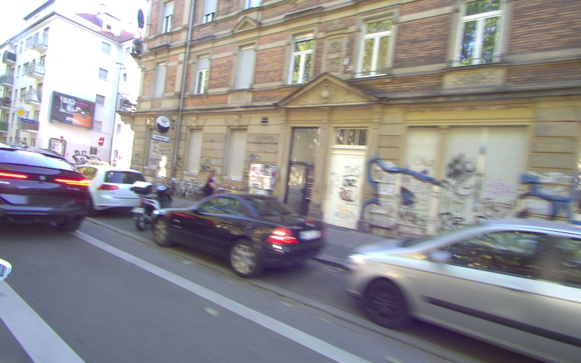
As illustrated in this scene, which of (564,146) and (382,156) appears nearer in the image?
(564,146)

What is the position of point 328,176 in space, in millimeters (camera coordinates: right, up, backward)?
(1410, 475, -11445)

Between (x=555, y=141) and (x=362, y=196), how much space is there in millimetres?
5375

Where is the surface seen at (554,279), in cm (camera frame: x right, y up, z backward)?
(249, -82, -283)

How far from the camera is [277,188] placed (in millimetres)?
12528

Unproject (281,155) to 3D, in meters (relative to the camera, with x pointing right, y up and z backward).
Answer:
(-0.43, 1.38, -12.54)

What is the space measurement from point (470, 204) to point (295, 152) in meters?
6.93

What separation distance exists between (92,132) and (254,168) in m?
27.7

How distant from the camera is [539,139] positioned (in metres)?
7.87

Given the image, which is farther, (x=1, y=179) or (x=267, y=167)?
(x=267, y=167)

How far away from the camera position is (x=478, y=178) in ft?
28.9

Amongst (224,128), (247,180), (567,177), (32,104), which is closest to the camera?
(567,177)

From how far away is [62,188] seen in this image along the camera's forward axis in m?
5.72

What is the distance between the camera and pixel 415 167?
9.86 m

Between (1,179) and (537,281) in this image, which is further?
(1,179)

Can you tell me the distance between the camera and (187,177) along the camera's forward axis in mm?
16132

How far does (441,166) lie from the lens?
9.24 m

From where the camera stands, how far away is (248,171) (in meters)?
13.6

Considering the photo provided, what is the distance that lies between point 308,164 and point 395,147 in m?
3.58

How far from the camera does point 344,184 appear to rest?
11.2 m

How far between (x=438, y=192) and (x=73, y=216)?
9.43m

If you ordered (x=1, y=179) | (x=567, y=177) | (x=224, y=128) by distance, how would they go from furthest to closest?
(x=224, y=128) → (x=567, y=177) → (x=1, y=179)

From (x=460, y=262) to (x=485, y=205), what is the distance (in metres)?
6.52
